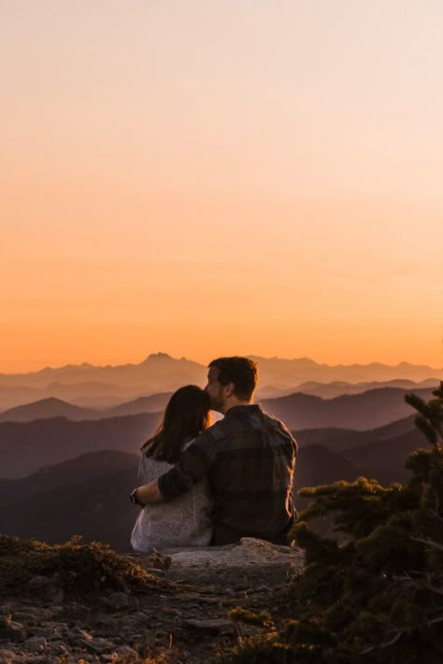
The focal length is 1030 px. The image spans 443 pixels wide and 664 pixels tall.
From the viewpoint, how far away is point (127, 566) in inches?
293

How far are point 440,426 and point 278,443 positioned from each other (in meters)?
3.94

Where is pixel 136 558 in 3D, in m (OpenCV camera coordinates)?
(-0.71, 1.91, 8.65)

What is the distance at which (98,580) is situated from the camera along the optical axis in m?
7.05

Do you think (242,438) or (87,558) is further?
(242,438)

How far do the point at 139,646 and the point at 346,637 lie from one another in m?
1.46

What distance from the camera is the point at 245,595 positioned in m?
7.36

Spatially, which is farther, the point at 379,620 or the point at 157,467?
the point at 157,467

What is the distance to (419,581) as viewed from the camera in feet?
16.3

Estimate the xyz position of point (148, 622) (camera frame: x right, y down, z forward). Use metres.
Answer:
(-0.47, 1.87, 6.60)

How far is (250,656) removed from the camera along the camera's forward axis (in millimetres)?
5324

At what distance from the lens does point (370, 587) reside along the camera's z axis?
515 centimetres

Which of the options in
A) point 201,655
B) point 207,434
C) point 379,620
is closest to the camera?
point 379,620

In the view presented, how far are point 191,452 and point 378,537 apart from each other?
374cm

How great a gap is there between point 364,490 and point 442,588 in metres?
0.90

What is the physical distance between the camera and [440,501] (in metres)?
5.00

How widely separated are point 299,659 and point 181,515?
12.6ft

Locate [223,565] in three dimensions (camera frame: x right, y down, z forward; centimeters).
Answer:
(2, 187, 825)

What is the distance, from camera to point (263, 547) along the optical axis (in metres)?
8.79

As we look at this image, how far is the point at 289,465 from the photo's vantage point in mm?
9227

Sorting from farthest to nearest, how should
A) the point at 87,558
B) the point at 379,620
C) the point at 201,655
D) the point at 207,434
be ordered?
the point at 207,434 → the point at 87,558 → the point at 201,655 → the point at 379,620

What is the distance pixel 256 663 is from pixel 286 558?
3.32 meters

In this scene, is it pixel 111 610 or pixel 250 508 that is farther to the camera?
pixel 250 508
